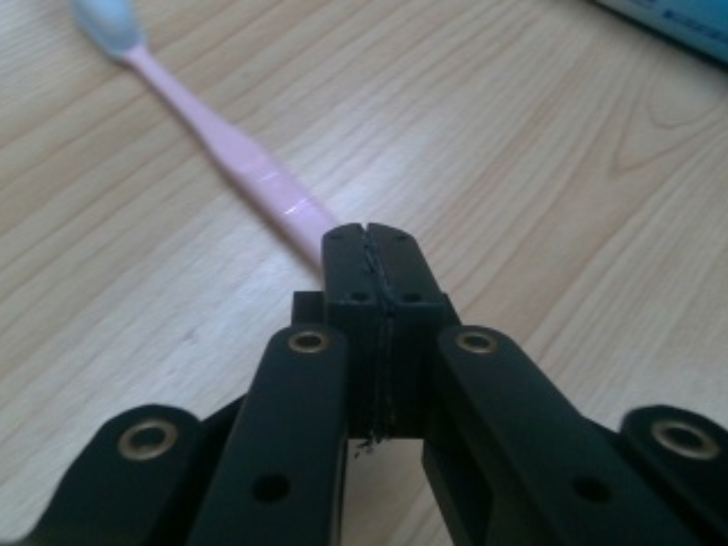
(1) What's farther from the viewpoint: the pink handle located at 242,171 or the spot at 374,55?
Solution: The spot at 374,55 is the farther one.
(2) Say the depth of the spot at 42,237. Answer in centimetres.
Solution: Roughly 12.4 centimetres from the viewpoint.
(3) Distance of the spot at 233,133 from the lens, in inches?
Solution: I'd estimate 5.7 inches.
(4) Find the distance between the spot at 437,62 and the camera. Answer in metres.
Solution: Close to 0.171 metres.
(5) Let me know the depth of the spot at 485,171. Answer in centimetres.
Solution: The spot at 485,171 sits about 15.7 centimetres away.
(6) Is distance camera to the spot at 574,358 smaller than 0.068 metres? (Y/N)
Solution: N
